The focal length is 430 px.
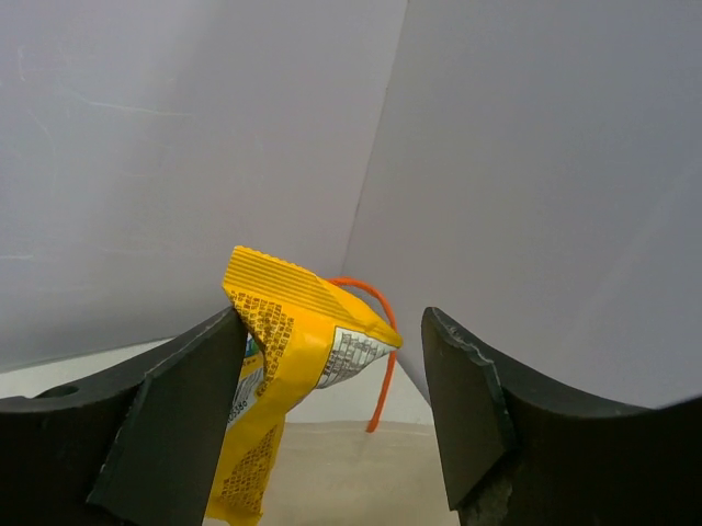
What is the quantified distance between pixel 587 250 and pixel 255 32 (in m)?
0.424

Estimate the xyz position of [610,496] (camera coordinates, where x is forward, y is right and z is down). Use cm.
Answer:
(4.8, 2.9, 2.6)

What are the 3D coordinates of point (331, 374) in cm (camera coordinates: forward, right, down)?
(14.6, -0.7, 3.6)

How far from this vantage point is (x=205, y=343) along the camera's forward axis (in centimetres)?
10.8

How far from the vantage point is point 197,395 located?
10.3 cm

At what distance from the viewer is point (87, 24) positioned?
1.334 ft

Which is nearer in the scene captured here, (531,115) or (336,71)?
(531,115)

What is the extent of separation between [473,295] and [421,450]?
0.949ft

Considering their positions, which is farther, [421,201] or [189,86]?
[421,201]

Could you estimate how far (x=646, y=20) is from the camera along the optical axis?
34.6cm

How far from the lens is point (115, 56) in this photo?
0.432 meters

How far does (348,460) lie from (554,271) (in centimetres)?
29.1

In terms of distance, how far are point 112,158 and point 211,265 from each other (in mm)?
207

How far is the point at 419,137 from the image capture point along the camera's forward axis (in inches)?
22.77

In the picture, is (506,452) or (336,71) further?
(336,71)

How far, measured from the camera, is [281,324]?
13.8 centimetres

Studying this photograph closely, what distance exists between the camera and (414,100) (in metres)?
0.574

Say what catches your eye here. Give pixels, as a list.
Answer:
- orange handle (385, 389)
